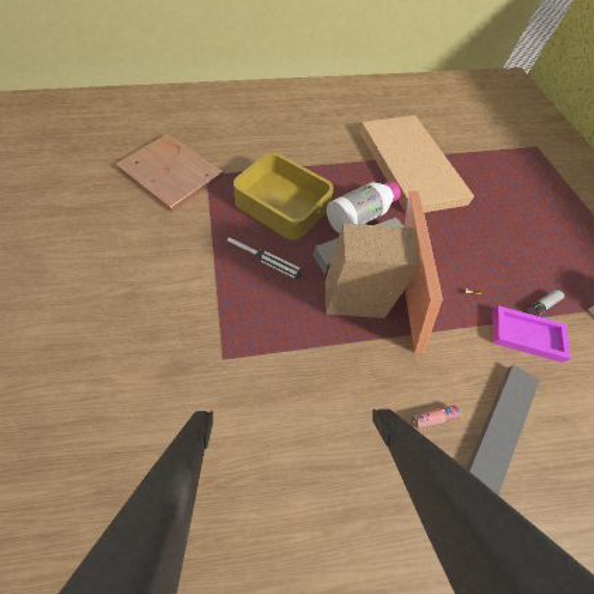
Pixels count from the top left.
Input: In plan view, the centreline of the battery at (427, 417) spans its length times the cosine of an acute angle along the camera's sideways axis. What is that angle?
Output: 15 degrees
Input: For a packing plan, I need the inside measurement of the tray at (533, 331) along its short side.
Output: 34 millimetres
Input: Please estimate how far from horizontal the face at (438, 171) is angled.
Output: 0 degrees
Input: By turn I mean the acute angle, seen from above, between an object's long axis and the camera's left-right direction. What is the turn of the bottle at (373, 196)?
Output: 34 degrees
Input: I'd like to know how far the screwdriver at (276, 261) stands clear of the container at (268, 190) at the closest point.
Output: 42 millimetres
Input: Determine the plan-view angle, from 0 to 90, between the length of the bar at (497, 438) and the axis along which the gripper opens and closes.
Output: 52 degrees
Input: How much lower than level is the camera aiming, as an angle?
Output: 60 degrees
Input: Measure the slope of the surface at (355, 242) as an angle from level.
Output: 0 degrees
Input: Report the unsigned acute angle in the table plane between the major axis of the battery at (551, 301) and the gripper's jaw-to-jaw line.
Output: 29 degrees
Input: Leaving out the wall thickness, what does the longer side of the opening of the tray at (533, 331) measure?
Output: 67 millimetres
